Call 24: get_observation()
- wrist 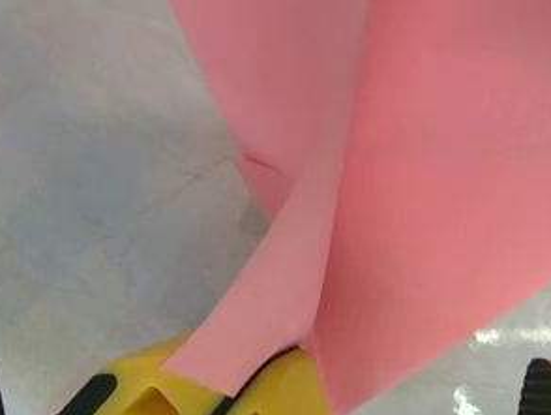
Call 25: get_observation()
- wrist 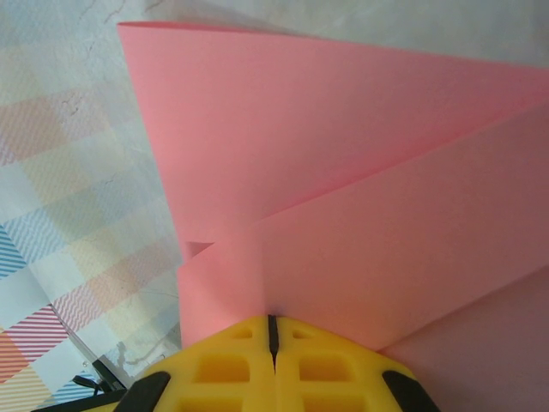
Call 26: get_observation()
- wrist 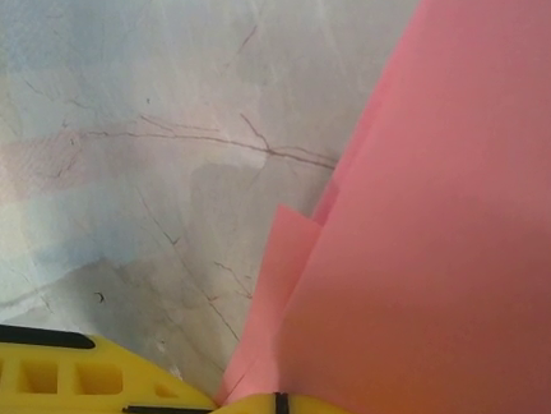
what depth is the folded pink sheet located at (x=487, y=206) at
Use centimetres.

5.4

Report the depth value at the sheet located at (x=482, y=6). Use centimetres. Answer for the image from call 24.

12.1

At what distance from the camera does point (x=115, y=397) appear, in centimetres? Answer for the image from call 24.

16.3

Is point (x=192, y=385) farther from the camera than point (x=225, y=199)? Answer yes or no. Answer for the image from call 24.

no

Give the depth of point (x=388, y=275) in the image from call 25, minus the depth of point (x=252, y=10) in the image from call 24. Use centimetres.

-8.8

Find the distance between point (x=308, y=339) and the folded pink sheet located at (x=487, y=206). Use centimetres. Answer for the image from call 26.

3.8

